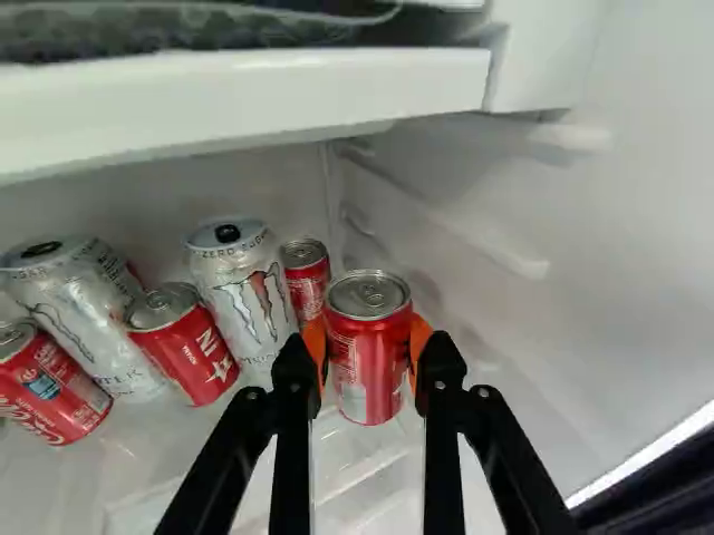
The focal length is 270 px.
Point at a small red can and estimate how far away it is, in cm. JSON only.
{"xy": [170, 323], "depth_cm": 19.5}
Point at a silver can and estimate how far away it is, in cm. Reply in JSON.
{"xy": [234, 261], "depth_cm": 18.2}
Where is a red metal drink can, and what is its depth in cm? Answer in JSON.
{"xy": [306, 261], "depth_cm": 24.9}
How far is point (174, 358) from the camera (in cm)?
20.5
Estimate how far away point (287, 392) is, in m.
0.122
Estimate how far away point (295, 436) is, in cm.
10.4
